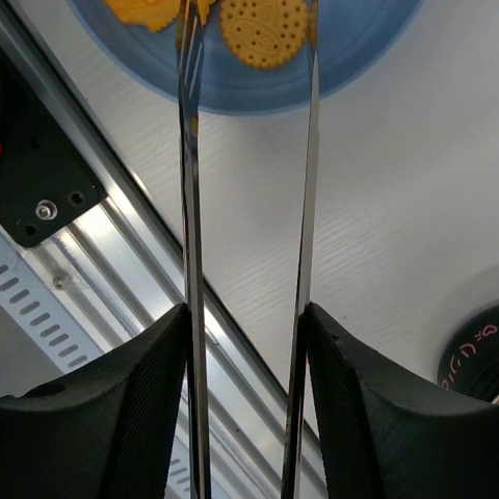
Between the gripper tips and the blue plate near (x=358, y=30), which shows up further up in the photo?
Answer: The blue plate near (x=358, y=30) is further up in the photo.
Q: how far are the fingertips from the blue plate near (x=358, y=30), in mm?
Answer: Distance is 168 mm.
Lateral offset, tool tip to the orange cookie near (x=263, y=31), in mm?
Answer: It comes to 8 mm to the right.
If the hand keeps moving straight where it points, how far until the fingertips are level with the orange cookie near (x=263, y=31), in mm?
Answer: About 148 mm.
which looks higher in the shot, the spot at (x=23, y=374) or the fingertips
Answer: In the shot, the fingertips appear higher than the spot at (x=23, y=374).
